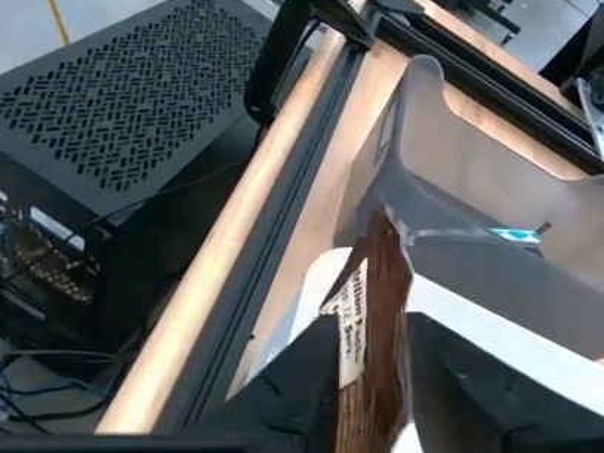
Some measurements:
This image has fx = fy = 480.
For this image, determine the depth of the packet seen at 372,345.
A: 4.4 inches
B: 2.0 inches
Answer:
A
